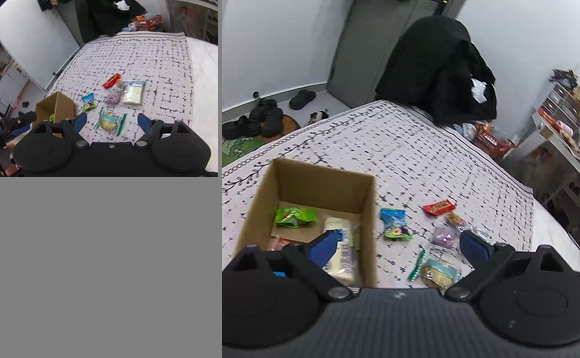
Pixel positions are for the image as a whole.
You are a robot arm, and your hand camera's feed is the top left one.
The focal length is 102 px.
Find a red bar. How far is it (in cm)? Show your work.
Location: (111, 80)
Edge pixels: (104, 88), (119, 74)
Span in pixels = sqrt((119 - 104)^2 + (88 - 74)^2) = 21 px
Physical span: about 7.3 cm
Distance from the camera = focal length * physical span / span in pixels = 102 * 7.3 / 21 = 35.5 cm
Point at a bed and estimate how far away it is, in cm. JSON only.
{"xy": [136, 54], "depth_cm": 40.2}
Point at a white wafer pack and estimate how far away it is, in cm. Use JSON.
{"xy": [133, 94], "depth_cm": 27.4}
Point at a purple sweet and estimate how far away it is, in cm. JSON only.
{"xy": [113, 98], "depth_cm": 29.0}
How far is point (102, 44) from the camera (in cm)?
54.7
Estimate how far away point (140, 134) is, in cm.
22.4
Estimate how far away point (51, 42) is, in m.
1.182
